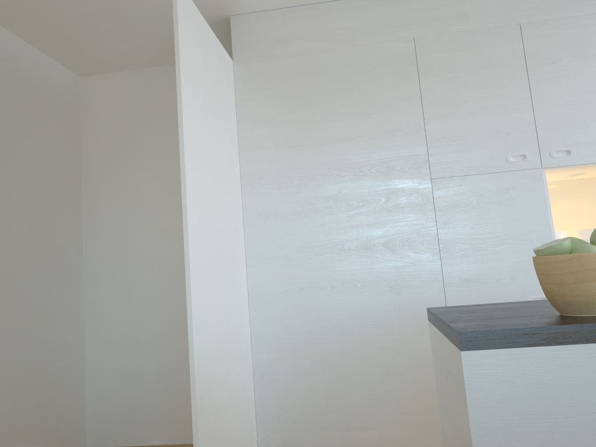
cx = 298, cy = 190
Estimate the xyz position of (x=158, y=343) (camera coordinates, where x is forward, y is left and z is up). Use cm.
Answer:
(361, 98, -107)

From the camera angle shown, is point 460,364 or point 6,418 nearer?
point 460,364

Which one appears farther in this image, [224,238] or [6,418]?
[6,418]

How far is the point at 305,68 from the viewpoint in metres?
3.10

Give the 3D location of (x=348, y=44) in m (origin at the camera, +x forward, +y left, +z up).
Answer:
(3.09, -0.30, 0.88)

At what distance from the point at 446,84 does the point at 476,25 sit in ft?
1.28

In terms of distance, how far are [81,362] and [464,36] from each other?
10.9 feet

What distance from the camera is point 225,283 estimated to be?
253 cm

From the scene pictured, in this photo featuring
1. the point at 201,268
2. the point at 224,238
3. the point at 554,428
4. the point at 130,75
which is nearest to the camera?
the point at 554,428

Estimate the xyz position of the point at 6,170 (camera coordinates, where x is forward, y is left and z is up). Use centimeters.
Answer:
(304, 172, 12)

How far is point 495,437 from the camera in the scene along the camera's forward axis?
1049mm

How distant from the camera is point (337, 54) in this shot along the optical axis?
309 centimetres

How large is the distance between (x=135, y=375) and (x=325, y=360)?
1.53 metres

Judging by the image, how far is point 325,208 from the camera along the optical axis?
297 cm

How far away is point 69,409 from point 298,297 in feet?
5.96

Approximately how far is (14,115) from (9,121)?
7cm

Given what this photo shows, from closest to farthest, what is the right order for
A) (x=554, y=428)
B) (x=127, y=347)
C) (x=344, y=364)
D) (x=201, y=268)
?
(x=554, y=428) → (x=201, y=268) → (x=344, y=364) → (x=127, y=347)

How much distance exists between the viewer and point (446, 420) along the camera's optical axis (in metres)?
1.45

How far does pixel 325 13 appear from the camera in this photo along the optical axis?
314cm

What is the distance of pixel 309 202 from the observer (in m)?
2.99

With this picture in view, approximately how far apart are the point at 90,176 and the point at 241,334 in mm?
1896

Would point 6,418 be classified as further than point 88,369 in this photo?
No

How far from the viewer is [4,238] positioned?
297 centimetres
